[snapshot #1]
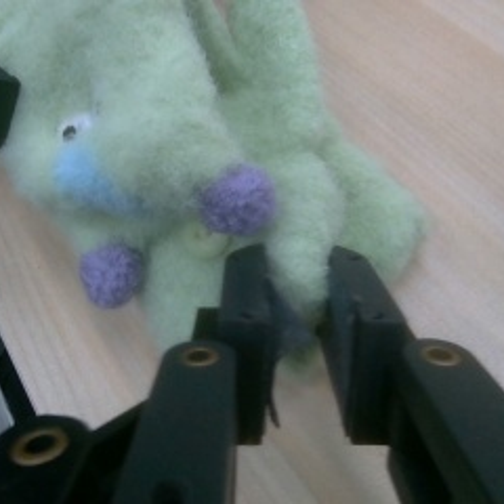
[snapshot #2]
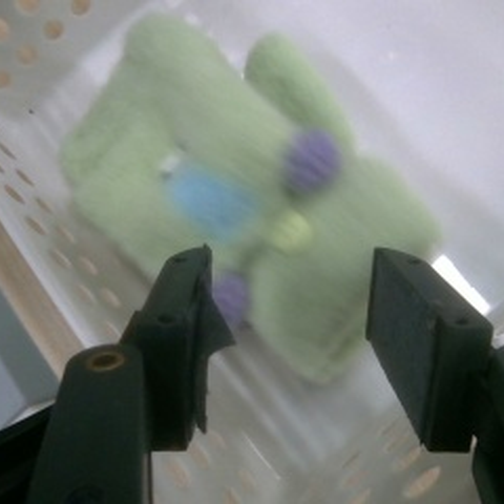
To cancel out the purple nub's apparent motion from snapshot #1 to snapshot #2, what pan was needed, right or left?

right

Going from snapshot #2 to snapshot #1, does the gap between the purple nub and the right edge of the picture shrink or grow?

grow

